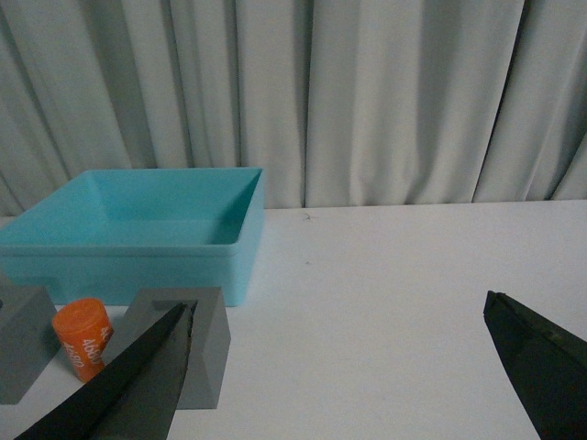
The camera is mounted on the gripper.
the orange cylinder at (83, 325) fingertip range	0.333 meters
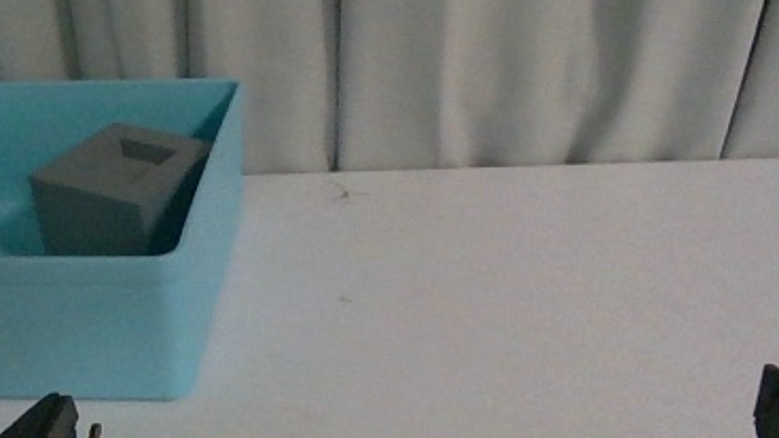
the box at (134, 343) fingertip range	0.369 meters
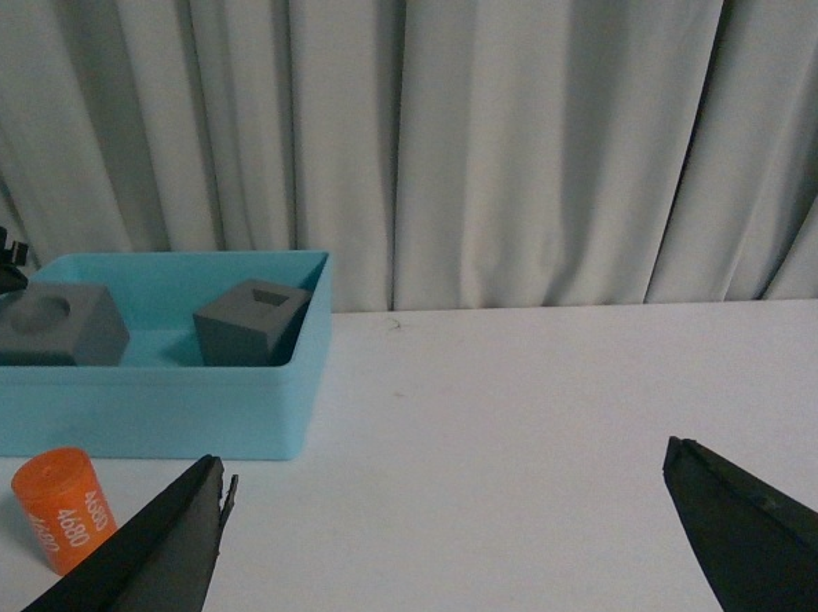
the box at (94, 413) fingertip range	0.425 meters
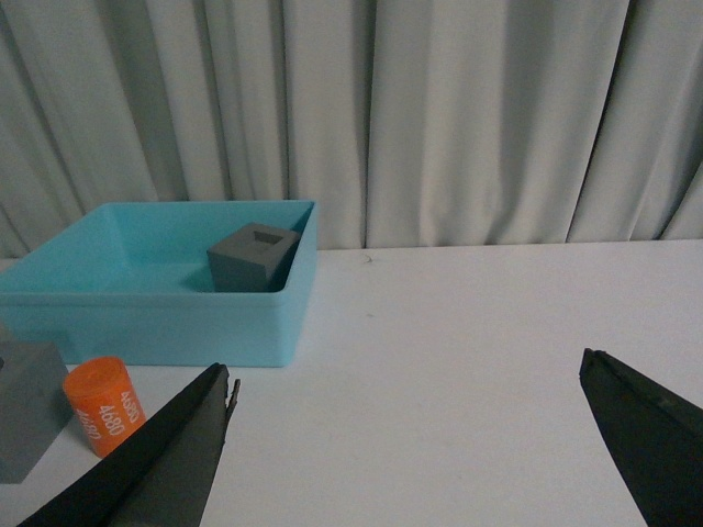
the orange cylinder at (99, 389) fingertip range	0.333 meters
